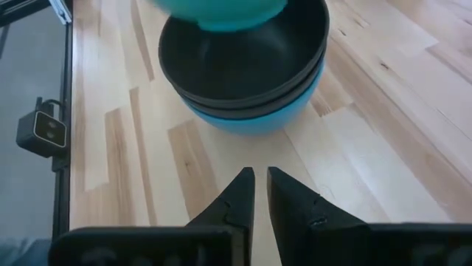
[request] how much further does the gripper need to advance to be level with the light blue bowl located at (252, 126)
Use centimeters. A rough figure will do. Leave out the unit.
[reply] 10
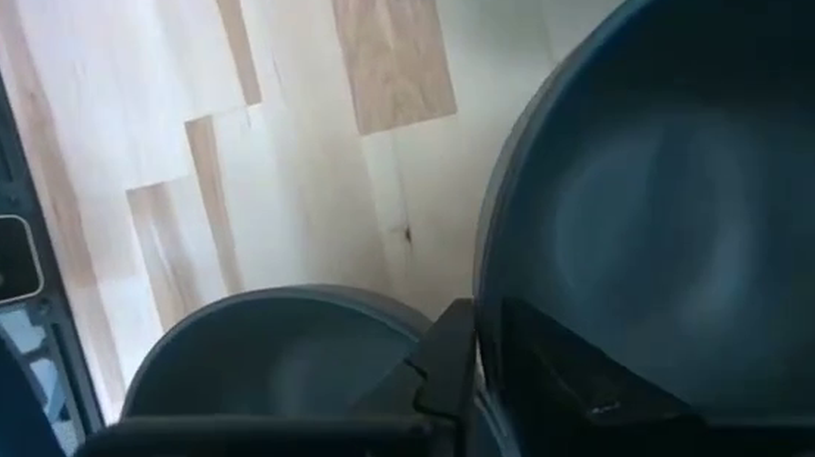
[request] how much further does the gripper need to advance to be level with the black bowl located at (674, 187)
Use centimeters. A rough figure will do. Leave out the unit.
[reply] 3
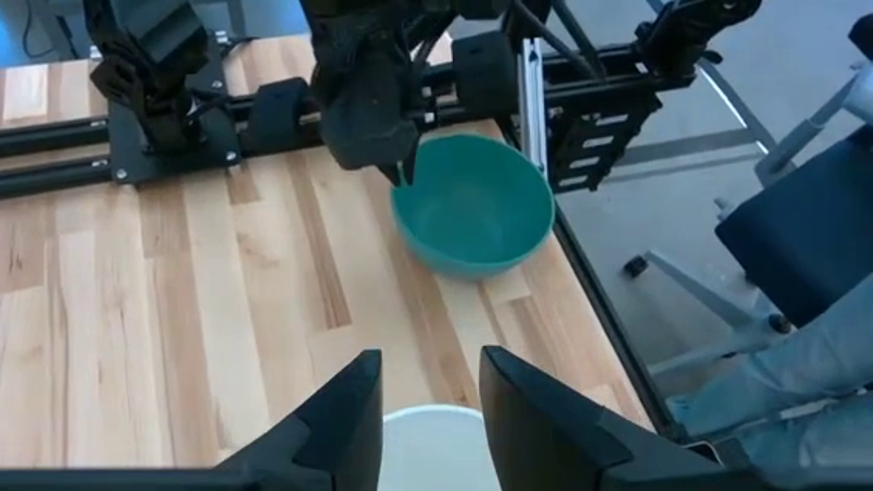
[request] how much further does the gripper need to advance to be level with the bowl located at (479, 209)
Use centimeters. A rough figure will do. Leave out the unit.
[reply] 41
